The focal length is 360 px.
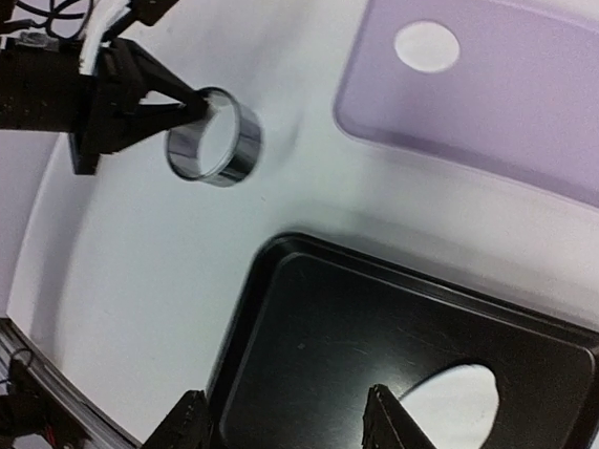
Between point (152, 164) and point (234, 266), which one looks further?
point (152, 164)

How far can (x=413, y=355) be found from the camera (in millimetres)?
279

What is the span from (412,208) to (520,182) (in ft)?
0.34

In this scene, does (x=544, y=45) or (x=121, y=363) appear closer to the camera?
(x=544, y=45)

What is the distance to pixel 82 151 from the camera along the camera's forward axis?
0.632 ft

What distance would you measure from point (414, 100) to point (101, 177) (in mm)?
395

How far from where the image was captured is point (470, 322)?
0.885ft

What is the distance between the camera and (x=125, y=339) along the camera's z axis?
1.218 feet

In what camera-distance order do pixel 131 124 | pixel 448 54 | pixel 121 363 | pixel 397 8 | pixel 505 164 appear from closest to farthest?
pixel 131 124, pixel 505 164, pixel 448 54, pixel 397 8, pixel 121 363

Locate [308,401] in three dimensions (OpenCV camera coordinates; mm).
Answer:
(9, 158, 297)

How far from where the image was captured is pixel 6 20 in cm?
12.9

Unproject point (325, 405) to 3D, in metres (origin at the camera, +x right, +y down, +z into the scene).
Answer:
(0.024, 0.160, 0.292)

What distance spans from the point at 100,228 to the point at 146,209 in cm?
8.4

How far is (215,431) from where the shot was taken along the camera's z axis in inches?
12.37

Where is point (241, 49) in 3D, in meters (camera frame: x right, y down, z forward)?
(-0.068, -0.210, 0.396)

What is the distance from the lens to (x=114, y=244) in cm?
40.0

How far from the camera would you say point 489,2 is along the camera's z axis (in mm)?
308

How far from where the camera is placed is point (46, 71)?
164mm

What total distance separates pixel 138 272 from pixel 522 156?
1.353ft

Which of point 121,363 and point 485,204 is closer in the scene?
point 485,204

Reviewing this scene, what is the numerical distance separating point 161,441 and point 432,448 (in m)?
0.06

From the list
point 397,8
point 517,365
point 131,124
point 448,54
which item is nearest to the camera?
point 131,124

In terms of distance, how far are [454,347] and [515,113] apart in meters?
0.22
